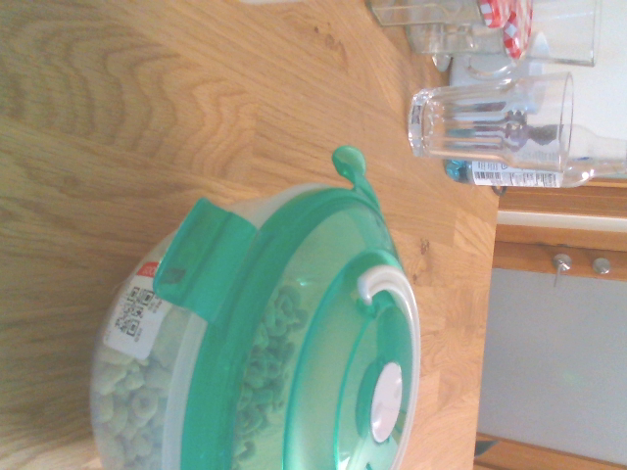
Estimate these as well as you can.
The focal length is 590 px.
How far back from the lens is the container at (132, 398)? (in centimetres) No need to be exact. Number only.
20
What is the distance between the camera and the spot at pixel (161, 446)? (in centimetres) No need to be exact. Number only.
18
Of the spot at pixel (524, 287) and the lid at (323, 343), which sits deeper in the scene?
spot at pixel (524, 287)
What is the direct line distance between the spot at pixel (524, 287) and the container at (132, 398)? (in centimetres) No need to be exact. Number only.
234
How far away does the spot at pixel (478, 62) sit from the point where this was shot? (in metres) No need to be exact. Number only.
0.57
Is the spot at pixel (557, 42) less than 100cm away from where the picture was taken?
yep
